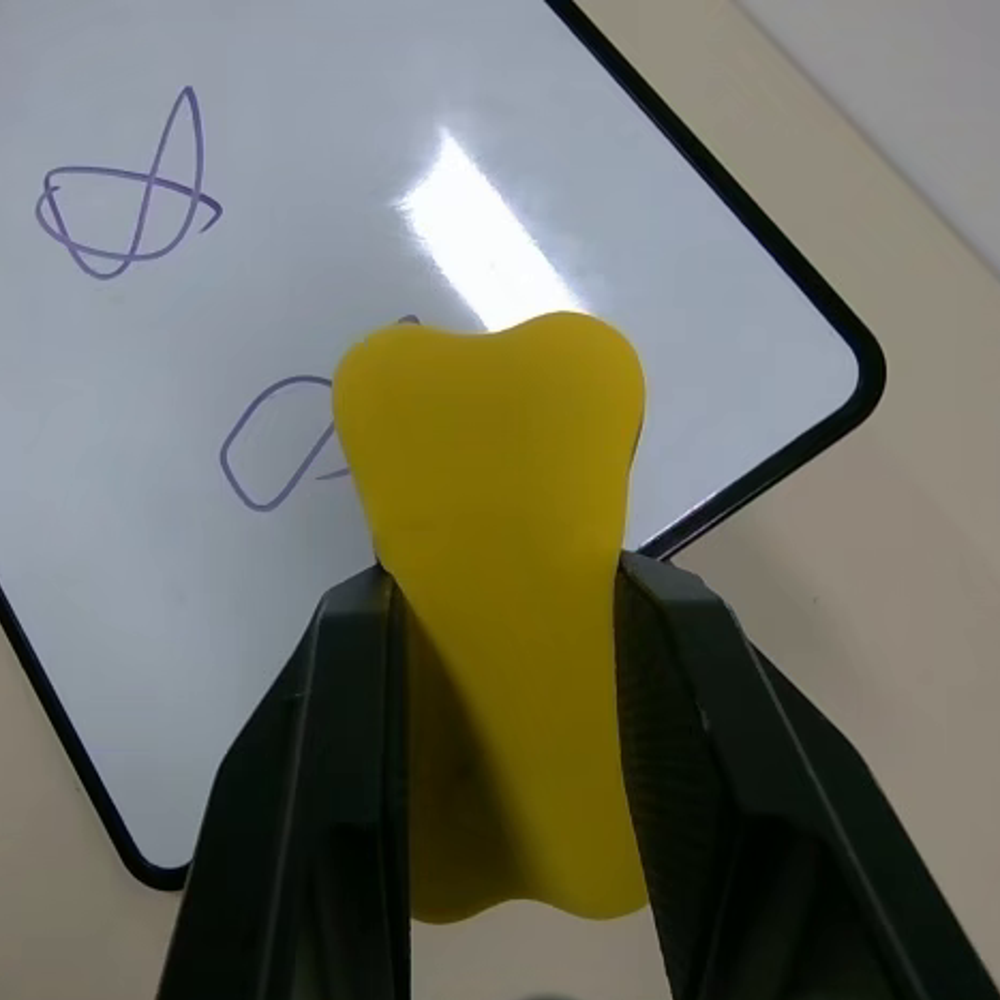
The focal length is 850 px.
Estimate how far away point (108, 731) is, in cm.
20.3
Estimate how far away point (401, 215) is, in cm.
19.7
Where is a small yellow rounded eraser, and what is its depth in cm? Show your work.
Pixel: (497, 684)
Edges: (486, 332), (501, 899)
Size in the image = √((501 − 486)² + (899 − 332)²) = 567 px
Real size ≈ 6.4 cm
Distance = focal length × real size / size in the image = 850 × 6.4 / 567 = 9.6 cm
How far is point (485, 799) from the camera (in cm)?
9.5
